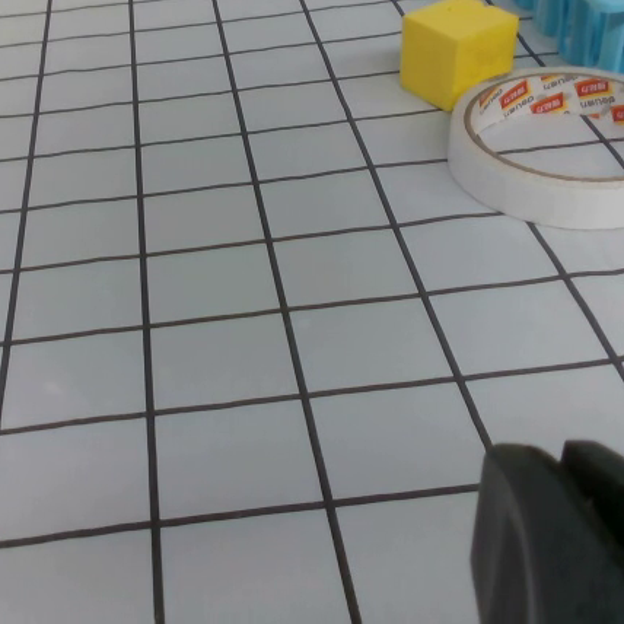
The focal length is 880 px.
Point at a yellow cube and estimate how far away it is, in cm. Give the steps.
Pixel: (458, 41)
Edges: (403, 50), (512, 55)
Size in the image = √((512 − 403)² + (55 − 50)²) = 109 px
Actual size ≈ 4.9 cm
Depth = focal length × actual size ÷ size in the image = 880 × 4.9 ÷ 109 = 39.6 cm
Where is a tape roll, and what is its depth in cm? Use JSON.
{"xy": [532, 194], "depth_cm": 33.7}
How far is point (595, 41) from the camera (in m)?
0.410
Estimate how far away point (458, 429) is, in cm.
27.0
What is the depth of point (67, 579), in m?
0.241
